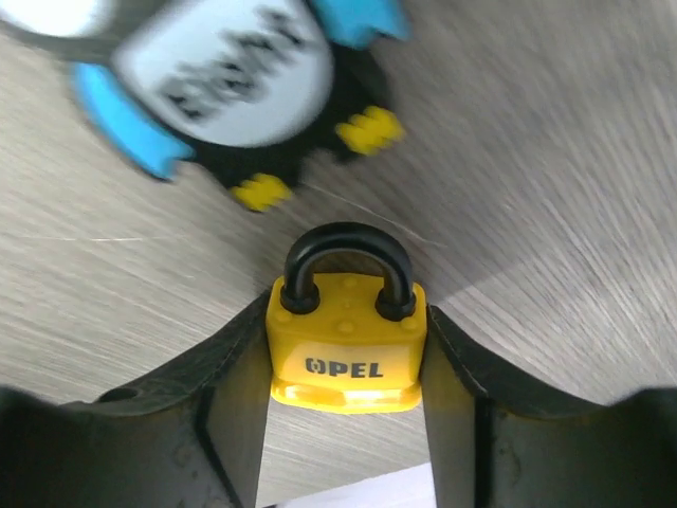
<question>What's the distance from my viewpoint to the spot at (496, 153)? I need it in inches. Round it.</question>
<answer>roughly 4 inches</answer>
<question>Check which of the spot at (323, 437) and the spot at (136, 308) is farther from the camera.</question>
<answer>the spot at (323, 437)</answer>
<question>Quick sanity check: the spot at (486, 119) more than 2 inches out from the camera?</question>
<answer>yes</answer>
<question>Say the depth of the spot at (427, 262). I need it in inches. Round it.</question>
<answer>roughly 6 inches</answer>
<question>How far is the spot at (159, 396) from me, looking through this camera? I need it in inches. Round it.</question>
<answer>roughly 3 inches</answer>
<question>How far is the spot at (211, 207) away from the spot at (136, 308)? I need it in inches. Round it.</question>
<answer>roughly 2 inches</answer>
